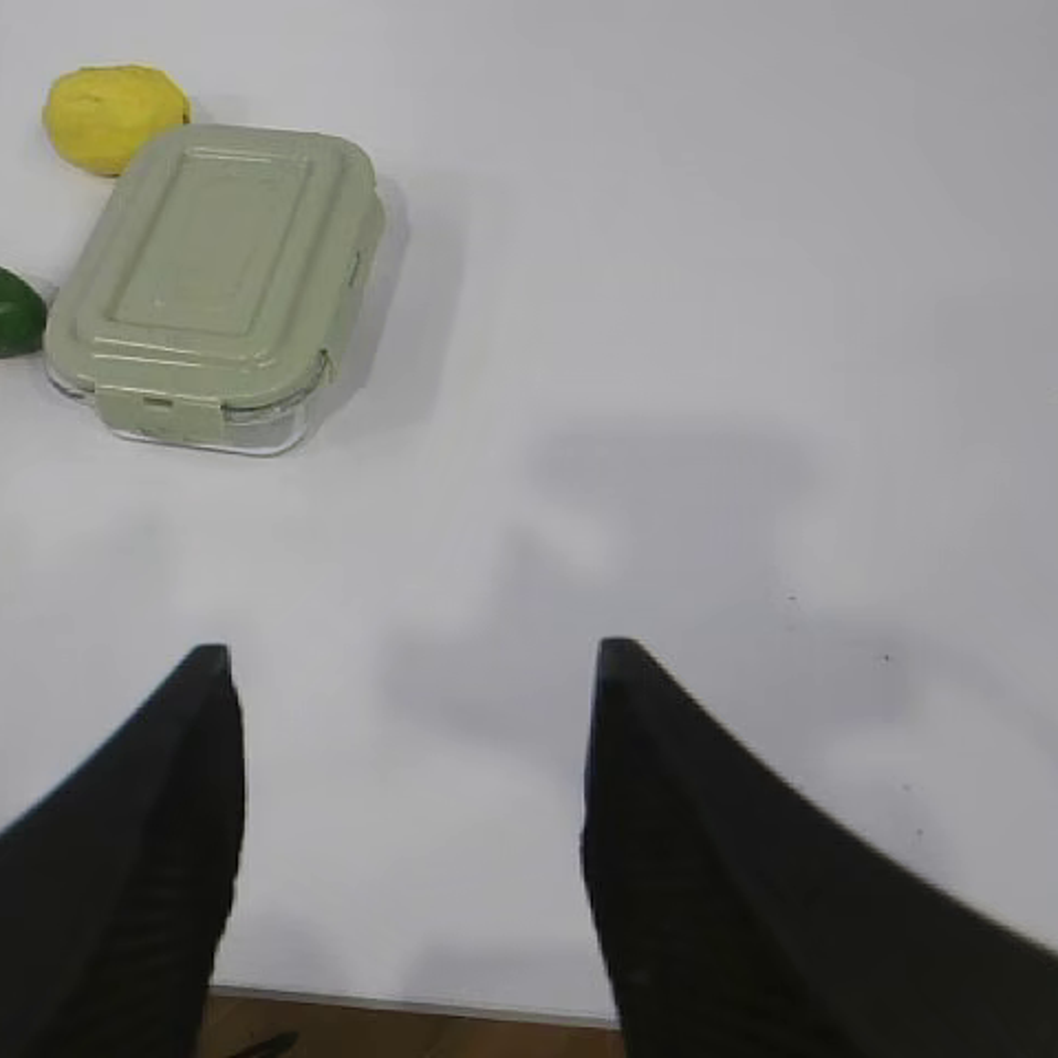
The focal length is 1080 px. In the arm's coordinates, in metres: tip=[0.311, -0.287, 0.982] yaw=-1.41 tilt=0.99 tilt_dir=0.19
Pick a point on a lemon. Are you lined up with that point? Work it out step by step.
Lemon: pixel (106, 111)
Going straight down, the gripper lands at: (427, 997)
Gap right in the picture: about -0.139 m
Gap up in the picture: about 0.367 m
Picture right, in the arm's axes = (cos(yaw), sin(yaw)) = (cos(-1.41), sin(-1.41)) = (0.160, -0.987)
Picture up, in the arm's axes = (-sin(yaw), cos(yaw)) = (0.987, 0.160)
Move = gap right * picture right + gap up * picture up = -0.139 * (0.160, -0.987) + 0.367 * (0.987, 0.160) = (0.340, 0.196) m
Target = tip + move = (0.311, -0.287) + (0.340, 0.196) = (0.651, -0.091) m
Distance to move = sqrt(0.340^2 + 0.196^2) = 0.392 m
Lined up (within 0.02 m)? 0.392 >= 0.02, so no
